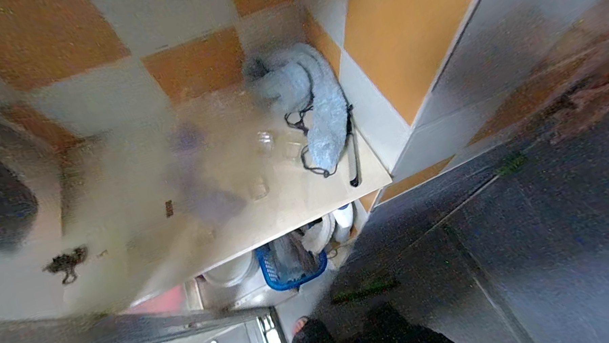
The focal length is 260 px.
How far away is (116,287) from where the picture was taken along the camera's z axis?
0.350m

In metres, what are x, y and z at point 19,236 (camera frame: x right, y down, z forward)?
(-0.344, 0.078, 0.310)

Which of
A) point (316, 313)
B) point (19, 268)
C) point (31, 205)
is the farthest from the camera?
point (316, 313)

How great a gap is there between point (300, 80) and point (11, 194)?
39.2 centimetres

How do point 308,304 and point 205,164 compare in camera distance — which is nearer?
point 205,164

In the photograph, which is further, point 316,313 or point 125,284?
point 316,313

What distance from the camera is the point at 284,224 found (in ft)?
1.121

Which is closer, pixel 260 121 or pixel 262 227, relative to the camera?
pixel 262 227

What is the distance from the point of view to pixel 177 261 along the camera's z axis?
0.327 meters

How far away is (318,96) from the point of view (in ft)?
1.265

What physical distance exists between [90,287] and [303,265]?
0.422 m

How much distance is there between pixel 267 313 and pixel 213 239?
1.013 meters

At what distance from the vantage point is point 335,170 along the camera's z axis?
0.370 meters

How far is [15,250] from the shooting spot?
0.991 feet

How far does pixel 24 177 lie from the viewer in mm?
334

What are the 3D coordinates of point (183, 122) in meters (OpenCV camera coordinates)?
(-0.193, -0.078, 0.411)

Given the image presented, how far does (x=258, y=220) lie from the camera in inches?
13.66

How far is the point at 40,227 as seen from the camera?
332 mm

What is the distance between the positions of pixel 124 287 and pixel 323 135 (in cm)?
34.6

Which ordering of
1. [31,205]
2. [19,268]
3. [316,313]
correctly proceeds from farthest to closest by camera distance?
[316,313]
[31,205]
[19,268]

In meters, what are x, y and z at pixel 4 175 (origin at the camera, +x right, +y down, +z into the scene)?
(-0.369, 0.005, 0.316)

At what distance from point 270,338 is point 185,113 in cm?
111.4

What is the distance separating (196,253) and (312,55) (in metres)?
0.331
